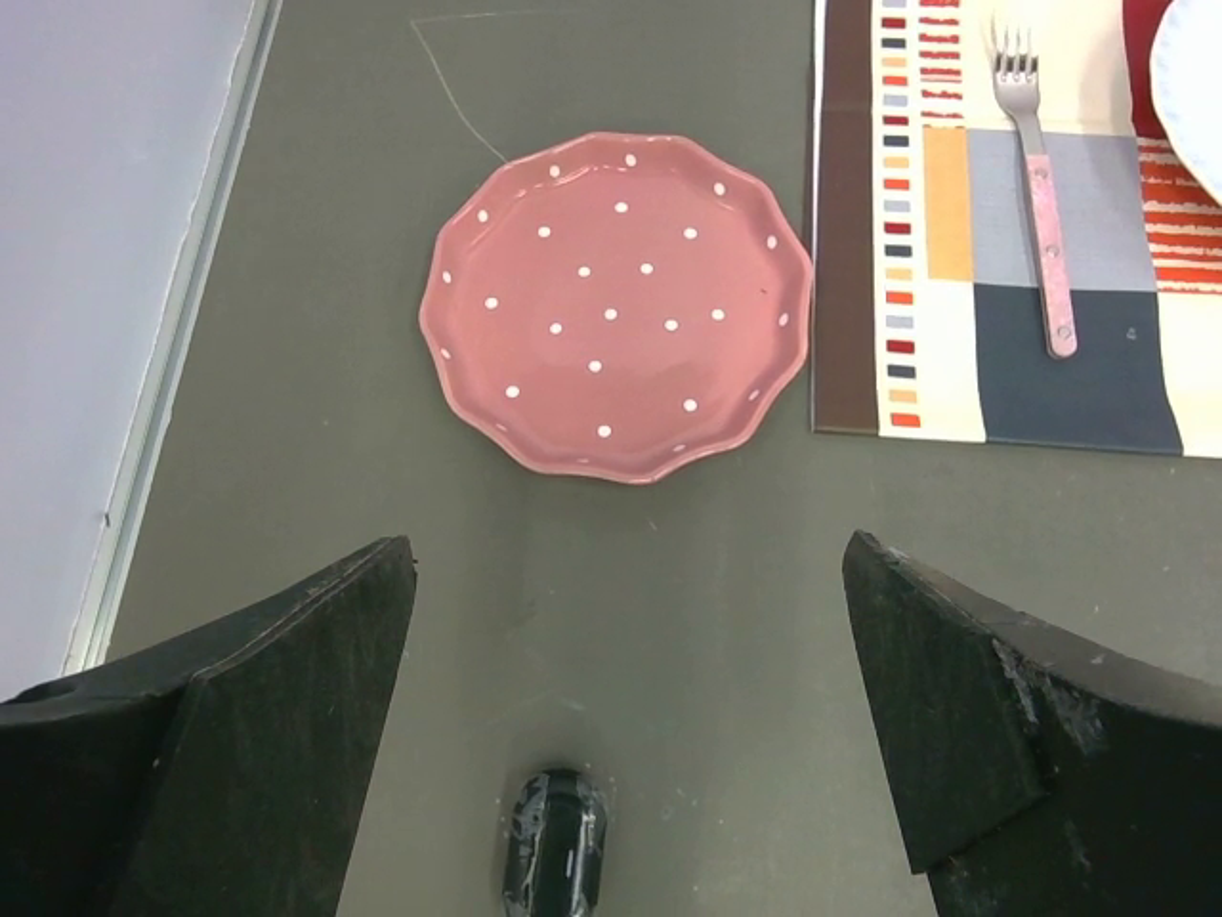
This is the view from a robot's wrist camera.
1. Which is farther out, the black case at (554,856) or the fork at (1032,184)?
the fork
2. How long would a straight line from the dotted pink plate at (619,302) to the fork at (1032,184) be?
23.1 centimetres
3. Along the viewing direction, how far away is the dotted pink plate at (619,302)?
38.9 centimetres
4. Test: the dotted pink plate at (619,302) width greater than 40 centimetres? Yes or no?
no
